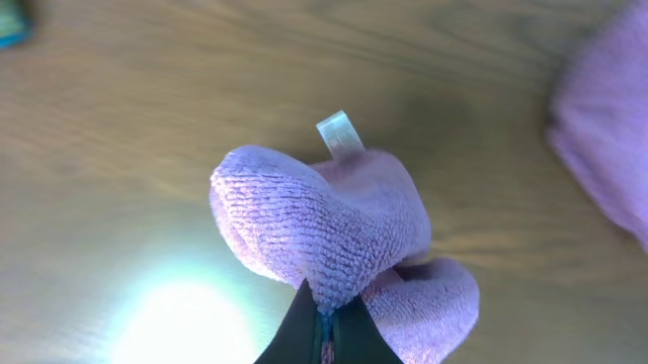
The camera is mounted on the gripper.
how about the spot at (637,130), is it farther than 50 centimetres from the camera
no
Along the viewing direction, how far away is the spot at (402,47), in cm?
36.8 centimetres
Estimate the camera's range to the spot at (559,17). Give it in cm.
36.7 centimetres
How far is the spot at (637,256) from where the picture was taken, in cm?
33.5 centimetres
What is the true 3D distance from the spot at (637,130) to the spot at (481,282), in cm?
21.8 centimetres
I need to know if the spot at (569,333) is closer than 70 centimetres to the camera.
yes
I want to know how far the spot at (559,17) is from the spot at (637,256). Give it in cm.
27.0 centimetres
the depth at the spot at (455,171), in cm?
35.1 centimetres
